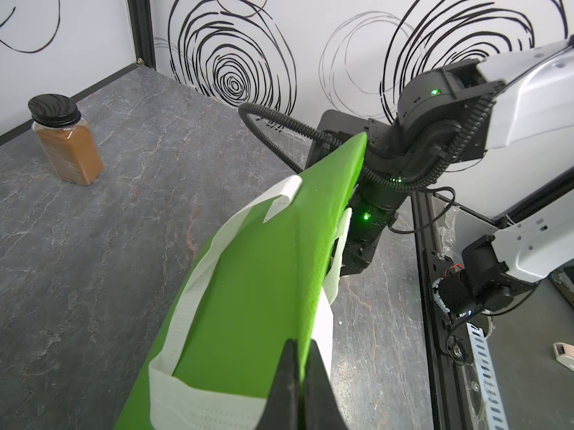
The spot at pixel [521, 401] is at a depth of 14.9 inches.
A string stretched from the spot at pixel [521, 401] to the spot at pixel [475, 99] would measure 19.4 inches.
From where the picture was taken, the spot at pixel [475, 99] is about 7.1 inches away.
In this image, the depth of the spot at pixel [432, 366] is roughly 14.5 inches.
In camera coordinates, the spot at pixel [139, 134] has a depth of 17.7 inches.
Judging by eye, the spot at pixel [427, 405] is 13.2 inches from the camera.
